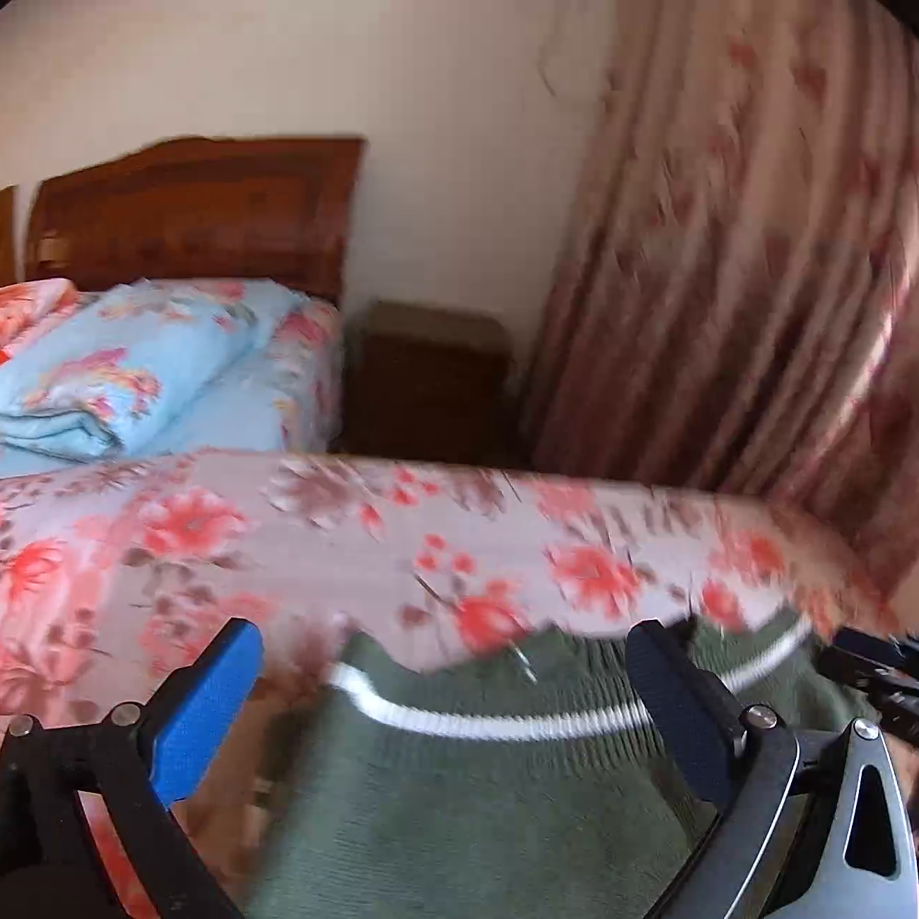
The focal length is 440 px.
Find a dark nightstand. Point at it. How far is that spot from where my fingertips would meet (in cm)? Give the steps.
Where the fingertips would meet: pixel (442, 605), depth ≈ 13.1 cm
Dark nightstand: pixel (429, 371), depth ≈ 127.1 cm
Forward = object depth - fingertip depth = 127.1 - 13.1 = 114.0 cm
Right of the fingertips ≈ -4.1 cm
Down from the fingertips ≈ -39.7 cm
Total distance = sqrt(forward^2 + right^2 + down^2) = sqrt(114.0^2 + (-4.1)^2 + (-39.7)^2) = 120.8 cm
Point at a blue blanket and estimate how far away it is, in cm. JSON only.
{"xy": [107, 381], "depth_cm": 50.6}
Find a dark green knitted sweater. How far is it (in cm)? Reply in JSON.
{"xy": [397, 821], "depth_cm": 14.3}
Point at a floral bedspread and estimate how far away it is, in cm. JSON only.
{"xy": [401, 556], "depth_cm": 27.9}
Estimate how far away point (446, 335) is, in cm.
126.2
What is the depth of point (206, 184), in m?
1.024
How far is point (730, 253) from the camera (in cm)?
54.5
